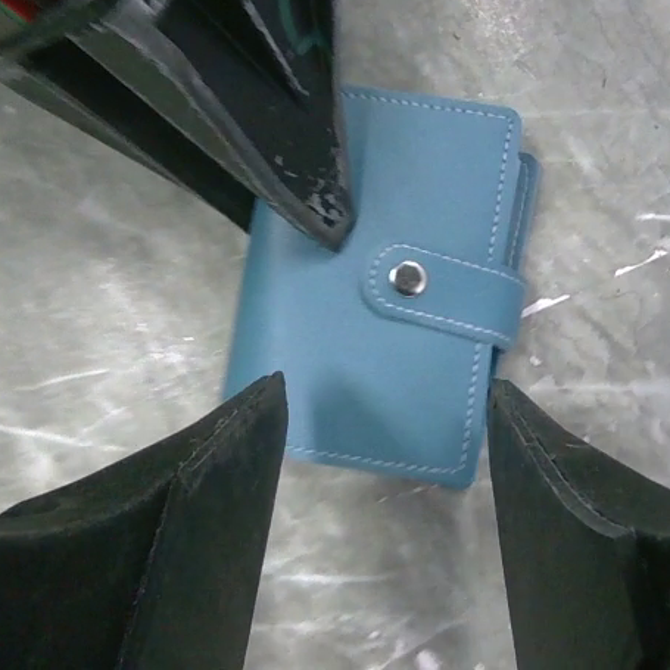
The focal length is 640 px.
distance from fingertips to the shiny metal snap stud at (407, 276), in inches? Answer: ~1.5 inches.
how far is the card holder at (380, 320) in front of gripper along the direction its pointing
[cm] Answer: ~2.8 centimeters.
